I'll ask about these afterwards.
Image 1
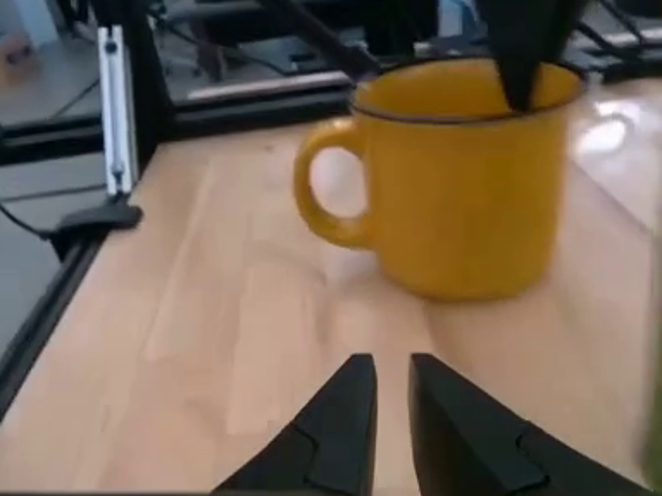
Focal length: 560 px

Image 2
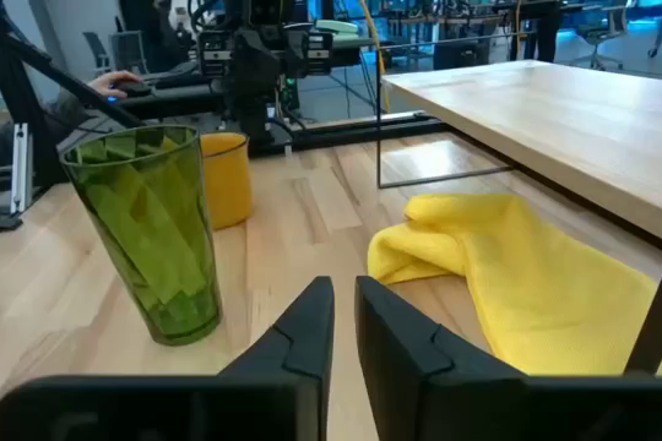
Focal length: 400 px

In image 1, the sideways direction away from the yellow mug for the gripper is left.
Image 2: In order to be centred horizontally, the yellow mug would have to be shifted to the right.
